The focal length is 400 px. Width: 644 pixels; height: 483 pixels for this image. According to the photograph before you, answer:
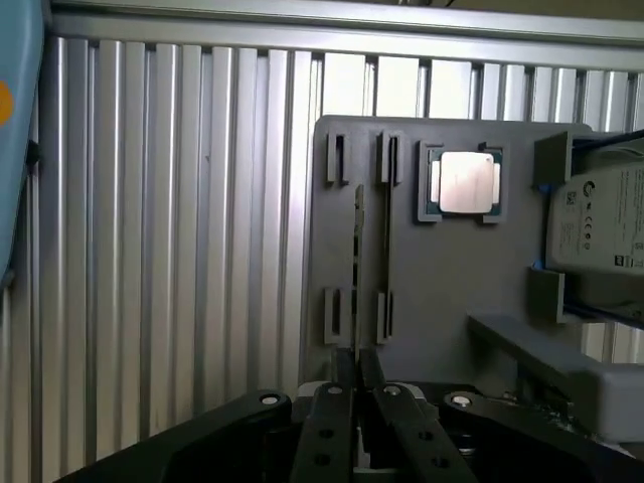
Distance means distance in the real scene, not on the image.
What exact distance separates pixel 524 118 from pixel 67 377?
0.392 meters

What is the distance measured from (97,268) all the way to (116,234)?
0.093 feet

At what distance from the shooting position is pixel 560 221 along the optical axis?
0.885ft

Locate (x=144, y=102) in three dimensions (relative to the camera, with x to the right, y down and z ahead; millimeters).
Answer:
(-128, -105, 285)

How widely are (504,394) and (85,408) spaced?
314 millimetres

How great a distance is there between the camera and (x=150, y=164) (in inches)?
11.31

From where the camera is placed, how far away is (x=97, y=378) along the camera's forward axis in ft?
0.958

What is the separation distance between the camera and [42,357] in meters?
0.288

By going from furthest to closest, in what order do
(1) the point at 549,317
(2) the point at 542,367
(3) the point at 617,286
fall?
(1) the point at 549,317 → (3) the point at 617,286 → (2) the point at 542,367

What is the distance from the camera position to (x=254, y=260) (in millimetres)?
293

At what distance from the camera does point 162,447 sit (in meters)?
0.081

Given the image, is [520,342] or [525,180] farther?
[525,180]

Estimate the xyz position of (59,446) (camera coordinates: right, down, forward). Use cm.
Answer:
(-19.4, 14.8, 29.0)

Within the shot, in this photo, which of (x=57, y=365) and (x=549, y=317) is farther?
(x=57, y=365)

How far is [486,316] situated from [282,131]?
20.2 cm

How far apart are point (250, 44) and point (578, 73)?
25.1 cm

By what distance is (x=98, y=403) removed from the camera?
0.291 m

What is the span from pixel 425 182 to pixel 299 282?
4.53 inches

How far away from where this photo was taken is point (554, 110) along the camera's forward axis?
0.973 feet

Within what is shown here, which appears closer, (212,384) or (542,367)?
(542,367)

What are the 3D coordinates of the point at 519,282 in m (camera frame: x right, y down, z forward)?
(0.147, 0.027, 0.292)

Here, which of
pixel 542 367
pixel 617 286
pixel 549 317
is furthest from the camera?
pixel 549 317

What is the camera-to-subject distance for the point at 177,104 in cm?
28.6
